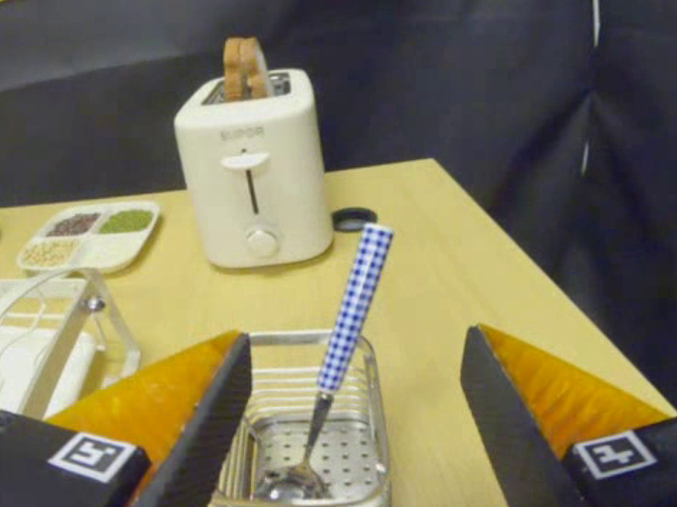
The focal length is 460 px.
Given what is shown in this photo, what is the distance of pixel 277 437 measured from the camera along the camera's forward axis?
9.12 inches

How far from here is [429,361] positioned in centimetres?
28.5

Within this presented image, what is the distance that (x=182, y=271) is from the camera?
1.348 feet

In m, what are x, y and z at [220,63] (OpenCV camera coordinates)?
(-0.173, -0.301, 0.588)

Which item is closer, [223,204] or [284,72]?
[223,204]

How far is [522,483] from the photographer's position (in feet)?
0.28

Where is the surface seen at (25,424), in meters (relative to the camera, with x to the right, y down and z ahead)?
(-0.068, 0.049, 0.077)

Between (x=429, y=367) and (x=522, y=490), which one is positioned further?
(x=429, y=367)

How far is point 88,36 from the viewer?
1.745 feet

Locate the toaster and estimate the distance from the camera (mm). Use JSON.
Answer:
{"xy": [253, 185], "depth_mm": 340}

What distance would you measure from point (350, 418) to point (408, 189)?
366 millimetres

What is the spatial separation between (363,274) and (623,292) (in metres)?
0.75

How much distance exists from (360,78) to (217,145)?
1.281 feet

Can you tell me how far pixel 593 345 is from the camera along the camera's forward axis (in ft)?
0.89

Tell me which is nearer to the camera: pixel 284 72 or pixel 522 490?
pixel 522 490

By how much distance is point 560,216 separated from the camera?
0.81 m

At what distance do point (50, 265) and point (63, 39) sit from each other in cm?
40.5

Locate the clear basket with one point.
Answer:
[293, 428]

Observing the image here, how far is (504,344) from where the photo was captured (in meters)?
0.13
